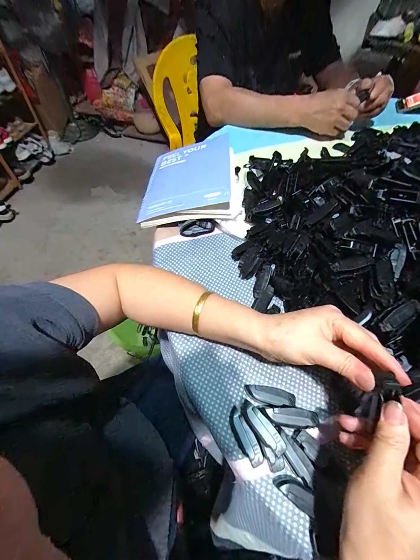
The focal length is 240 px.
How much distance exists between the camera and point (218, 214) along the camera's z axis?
0.408m

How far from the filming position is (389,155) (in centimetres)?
36.9

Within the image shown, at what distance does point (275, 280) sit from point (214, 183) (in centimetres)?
30.1

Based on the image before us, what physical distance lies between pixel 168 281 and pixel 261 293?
130 millimetres

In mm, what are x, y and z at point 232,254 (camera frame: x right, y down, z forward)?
(37, -43, 400)

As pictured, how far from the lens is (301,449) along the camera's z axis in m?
0.244

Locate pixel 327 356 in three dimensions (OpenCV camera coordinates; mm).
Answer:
(104, 68, 215)

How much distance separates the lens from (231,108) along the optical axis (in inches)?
29.13

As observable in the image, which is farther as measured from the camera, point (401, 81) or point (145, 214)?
point (401, 81)

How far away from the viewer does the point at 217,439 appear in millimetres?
265

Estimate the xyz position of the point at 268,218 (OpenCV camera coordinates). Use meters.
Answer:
(0.103, -0.108, 0.427)

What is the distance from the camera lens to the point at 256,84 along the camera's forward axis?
87.2 cm

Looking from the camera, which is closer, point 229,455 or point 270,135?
point 229,455

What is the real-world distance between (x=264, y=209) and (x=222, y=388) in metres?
0.302

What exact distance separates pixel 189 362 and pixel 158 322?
6.3cm

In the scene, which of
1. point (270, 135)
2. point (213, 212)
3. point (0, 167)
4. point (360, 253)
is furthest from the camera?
point (0, 167)

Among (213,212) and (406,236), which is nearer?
(406,236)

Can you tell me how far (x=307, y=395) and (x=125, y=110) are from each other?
279.7 centimetres

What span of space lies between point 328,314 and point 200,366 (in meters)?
0.162

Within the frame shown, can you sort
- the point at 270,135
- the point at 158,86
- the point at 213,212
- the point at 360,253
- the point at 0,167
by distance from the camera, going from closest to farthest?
the point at 360,253, the point at 213,212, the point at 270,135, the point at 158,86, the point at 0,167

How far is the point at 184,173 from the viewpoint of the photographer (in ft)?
1.664

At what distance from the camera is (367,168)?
36.0 centimetres

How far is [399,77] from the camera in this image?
5.125 feet
